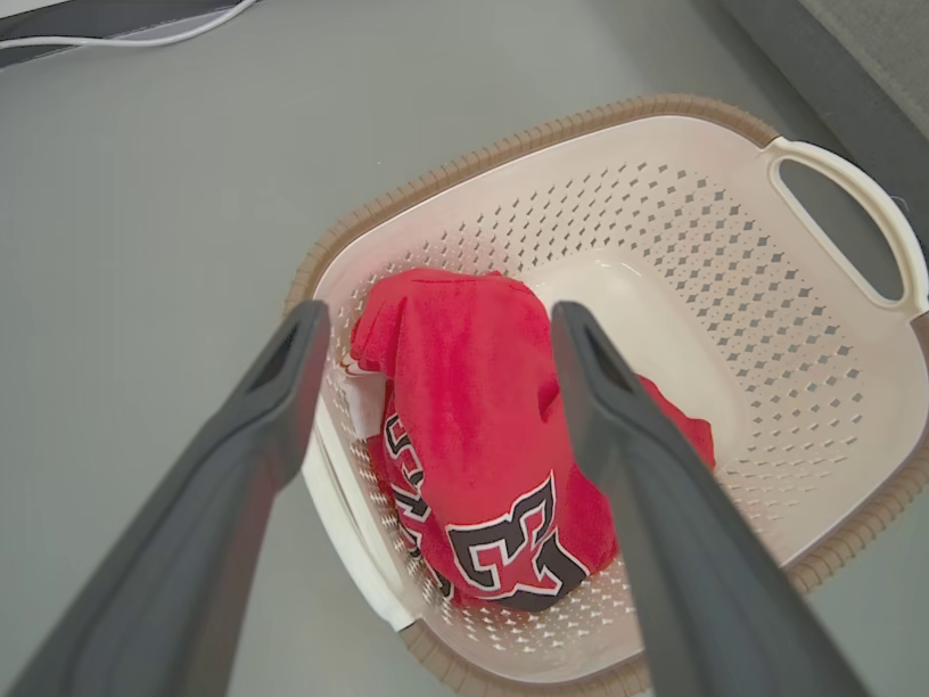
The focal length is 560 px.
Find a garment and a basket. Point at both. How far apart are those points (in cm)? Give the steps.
Garment: at (500, 507), depth ≈ 23.5 cm
Basket: at (627, 205), depth ≈ 35.6 cm
Difference across the image ≈ 17.7 cm
Depth difference = 35.6 - 23.5 = 12.1 cm
Straight-line distance = sqrt(difference across the image^2 + depth difference^2) = sqrt(17.7^2 + 12.1^2) = 21.4 cm
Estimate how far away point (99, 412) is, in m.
0.332
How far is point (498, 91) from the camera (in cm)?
45.0
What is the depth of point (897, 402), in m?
0.247
